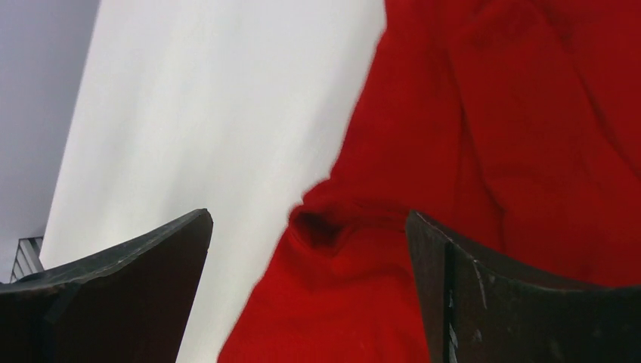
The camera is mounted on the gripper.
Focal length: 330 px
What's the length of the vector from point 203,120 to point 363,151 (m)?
0.165
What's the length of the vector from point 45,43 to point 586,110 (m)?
0.608
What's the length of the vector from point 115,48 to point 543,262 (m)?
0.467
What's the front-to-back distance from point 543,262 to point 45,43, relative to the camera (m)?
0.304
